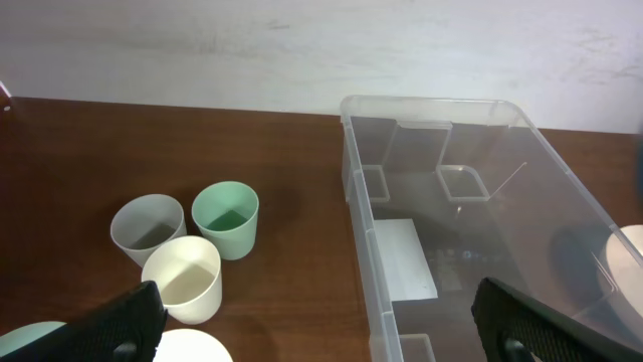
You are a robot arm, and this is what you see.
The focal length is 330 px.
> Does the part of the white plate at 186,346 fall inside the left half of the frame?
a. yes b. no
a
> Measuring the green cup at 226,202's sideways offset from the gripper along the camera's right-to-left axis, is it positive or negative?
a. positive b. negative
a
